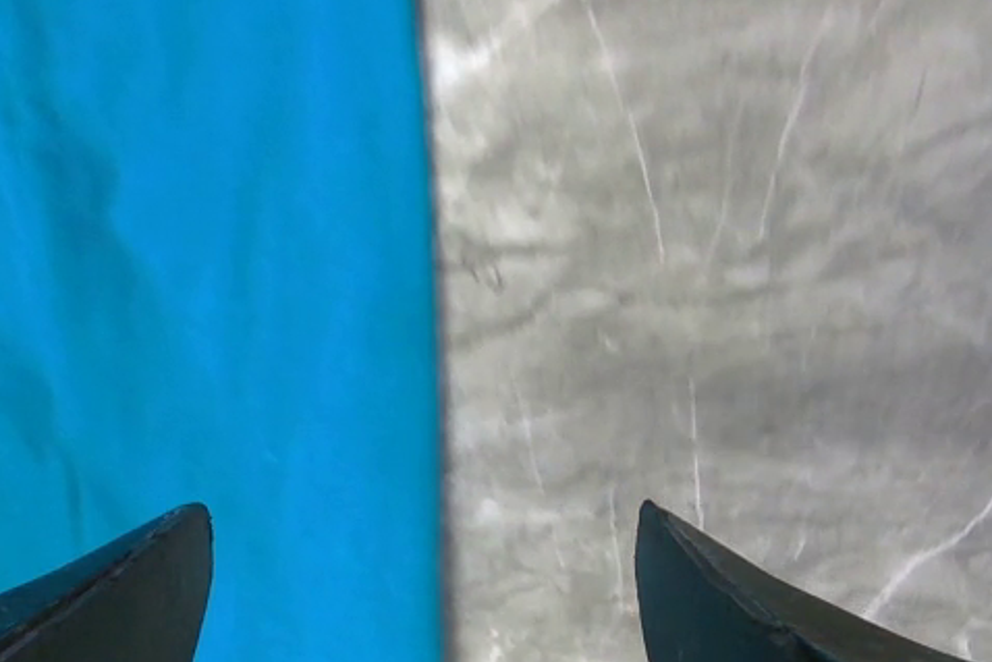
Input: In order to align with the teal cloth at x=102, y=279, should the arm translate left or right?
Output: Confirmed: left.
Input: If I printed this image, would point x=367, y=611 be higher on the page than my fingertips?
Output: No.
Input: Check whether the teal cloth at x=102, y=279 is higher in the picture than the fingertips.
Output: Yes.
